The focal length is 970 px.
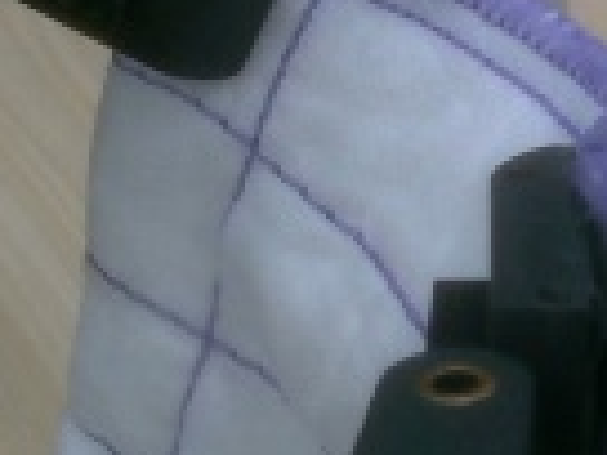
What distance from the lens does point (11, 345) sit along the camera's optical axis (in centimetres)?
35.1

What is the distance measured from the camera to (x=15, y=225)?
15.20 inches

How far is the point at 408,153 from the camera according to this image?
131 millimetres

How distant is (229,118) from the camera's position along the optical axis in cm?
16.2

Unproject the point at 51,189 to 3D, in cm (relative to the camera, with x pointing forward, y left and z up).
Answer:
(39.6, 9.3, 1.5)

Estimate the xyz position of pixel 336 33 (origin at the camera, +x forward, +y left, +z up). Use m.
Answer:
(0.148, -0.005, 0.029)

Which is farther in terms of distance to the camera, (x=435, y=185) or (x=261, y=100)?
(x=261, y=100)

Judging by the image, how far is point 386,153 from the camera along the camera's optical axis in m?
0.138

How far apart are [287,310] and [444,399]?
0.084m

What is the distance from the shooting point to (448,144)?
124mm

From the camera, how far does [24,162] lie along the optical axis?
408 mm

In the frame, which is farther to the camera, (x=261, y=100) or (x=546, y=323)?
(x=261, y=100)

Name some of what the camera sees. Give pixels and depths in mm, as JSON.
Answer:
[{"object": "cloth", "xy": [301, 149], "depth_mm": 154}]

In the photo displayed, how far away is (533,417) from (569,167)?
0.035 metres

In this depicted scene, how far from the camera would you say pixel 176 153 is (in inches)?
6.67

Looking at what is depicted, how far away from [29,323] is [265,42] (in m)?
0.225

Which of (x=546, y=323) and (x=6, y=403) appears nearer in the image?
(x=546, y=323)
